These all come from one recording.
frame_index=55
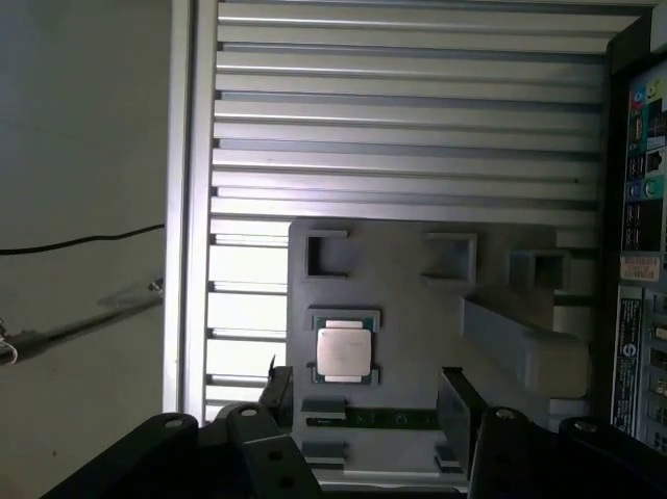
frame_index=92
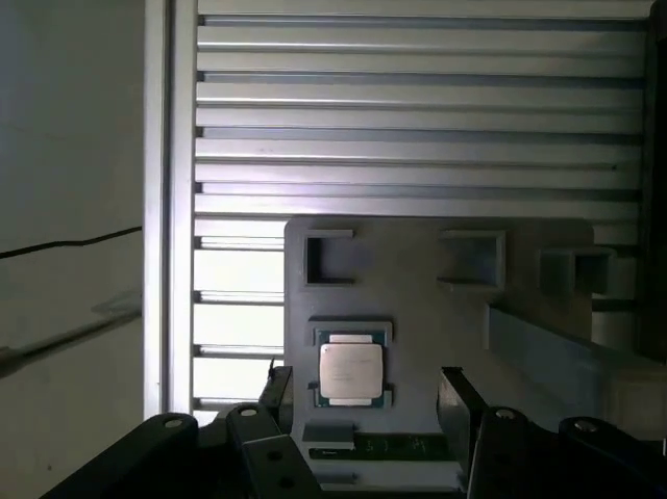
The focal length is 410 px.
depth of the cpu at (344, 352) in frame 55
32.2 centimeters, roughly.
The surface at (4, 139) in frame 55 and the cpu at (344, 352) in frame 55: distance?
135.3 centimeters
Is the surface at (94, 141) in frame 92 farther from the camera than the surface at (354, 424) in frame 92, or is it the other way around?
the surface at (94, 141) in frame 92
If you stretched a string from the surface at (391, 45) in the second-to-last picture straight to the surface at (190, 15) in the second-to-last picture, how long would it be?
It's about 16.7 centimeters.
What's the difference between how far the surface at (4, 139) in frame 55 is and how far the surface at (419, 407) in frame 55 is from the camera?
The surface at (4, 139) in frame 55 is farther by 84.0 centimeters.
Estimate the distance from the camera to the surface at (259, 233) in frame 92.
Its depth is about 29.7 centimeters.
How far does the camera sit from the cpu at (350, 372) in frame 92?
About 27.7 centimeters from the camera.
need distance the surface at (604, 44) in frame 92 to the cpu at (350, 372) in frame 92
Straight line: 29.0 centimeters.
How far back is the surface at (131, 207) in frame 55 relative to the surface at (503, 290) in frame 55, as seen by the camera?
Around 84.4 centimeters deeper.
